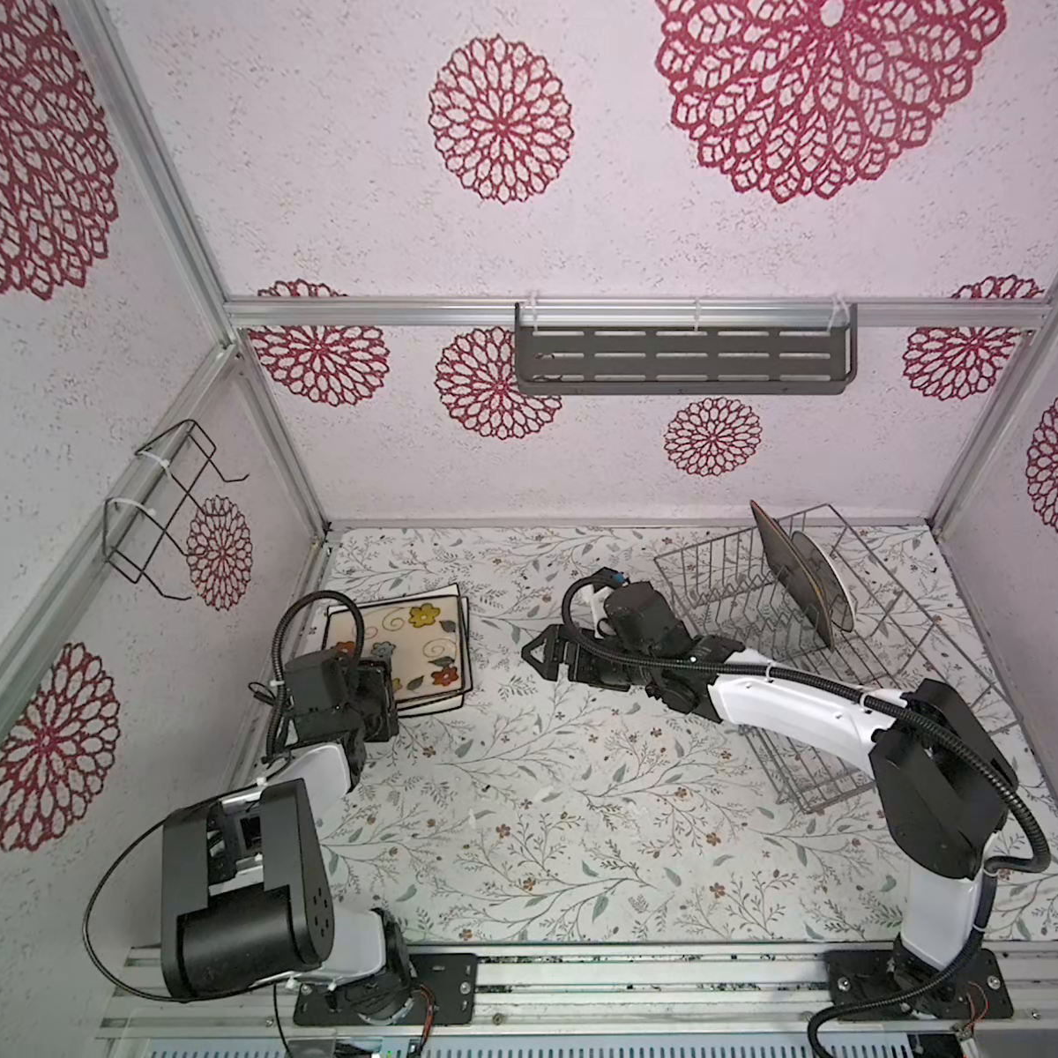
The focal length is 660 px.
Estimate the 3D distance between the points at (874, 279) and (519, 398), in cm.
55.4
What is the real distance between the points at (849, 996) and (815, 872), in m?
0.140
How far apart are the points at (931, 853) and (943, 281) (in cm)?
80.1
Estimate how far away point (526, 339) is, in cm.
95.5
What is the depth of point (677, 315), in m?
0.943
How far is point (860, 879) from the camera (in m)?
0.841
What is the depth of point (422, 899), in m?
0.825
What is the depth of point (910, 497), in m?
1.248
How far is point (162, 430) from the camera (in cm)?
82.0
